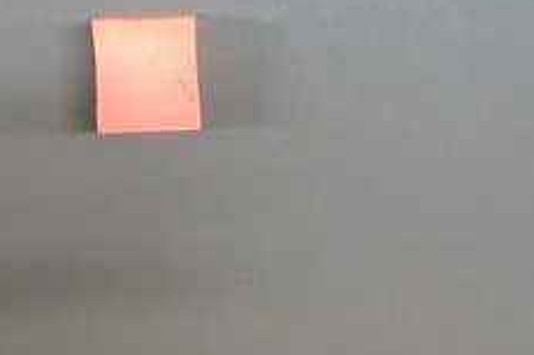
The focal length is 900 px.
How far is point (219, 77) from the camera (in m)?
0.559
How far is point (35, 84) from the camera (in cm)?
56.2
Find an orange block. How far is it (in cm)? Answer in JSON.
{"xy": [145, 54], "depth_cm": 50.5}
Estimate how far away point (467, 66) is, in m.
0.555
